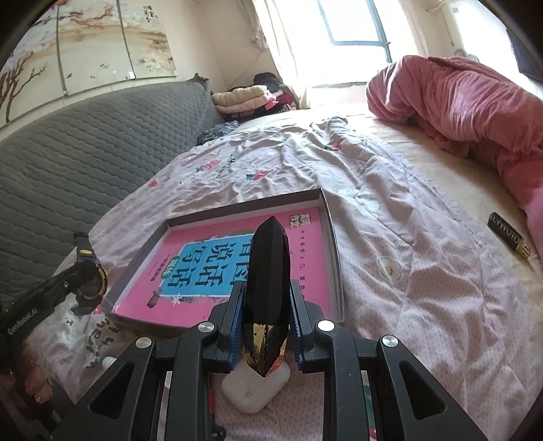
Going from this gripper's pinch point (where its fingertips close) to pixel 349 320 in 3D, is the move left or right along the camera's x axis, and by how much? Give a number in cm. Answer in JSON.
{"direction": "right", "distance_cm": 6.7}

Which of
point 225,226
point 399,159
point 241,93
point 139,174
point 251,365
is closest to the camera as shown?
point 251,365

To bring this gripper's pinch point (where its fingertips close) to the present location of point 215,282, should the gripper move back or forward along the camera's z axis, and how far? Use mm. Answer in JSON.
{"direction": "forward", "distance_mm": 117}

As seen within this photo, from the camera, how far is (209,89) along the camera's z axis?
1.55 meters

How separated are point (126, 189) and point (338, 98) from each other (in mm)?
2686

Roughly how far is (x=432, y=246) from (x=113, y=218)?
31.42 inches

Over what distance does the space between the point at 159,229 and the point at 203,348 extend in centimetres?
35.3

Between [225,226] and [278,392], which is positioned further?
[225,226]

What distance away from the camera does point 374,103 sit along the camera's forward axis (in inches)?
28.98

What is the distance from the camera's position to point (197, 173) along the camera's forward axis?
65.7 centimetres

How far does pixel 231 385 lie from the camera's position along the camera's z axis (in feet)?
0.45

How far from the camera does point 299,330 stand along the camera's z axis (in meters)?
0.07

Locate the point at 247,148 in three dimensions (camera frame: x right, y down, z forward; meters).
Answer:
(-0.071, -0.294, 0.688)

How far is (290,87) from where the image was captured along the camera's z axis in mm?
2044

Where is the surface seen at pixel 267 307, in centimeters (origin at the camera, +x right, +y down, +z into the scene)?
(0.0, 3.6, 9.7)

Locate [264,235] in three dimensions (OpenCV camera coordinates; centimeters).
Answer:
(-0.2, 0.1, 11.9)

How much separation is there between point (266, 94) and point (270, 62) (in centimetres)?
102.2

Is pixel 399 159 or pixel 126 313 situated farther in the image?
pixel 399 159

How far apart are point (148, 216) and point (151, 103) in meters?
0.94

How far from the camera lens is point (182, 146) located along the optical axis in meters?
1.17

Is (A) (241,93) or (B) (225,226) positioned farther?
(A) (241,93)

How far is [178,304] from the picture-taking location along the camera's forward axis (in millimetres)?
229

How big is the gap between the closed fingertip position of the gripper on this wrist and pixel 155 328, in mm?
140

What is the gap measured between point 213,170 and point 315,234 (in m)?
0.48

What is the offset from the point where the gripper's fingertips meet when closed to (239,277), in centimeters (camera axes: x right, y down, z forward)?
(-3.4, 1.7, 11.5)

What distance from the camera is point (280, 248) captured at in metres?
0.11

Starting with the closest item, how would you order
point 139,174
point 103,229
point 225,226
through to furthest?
point 225,226 < point 103,229 < point 139,174
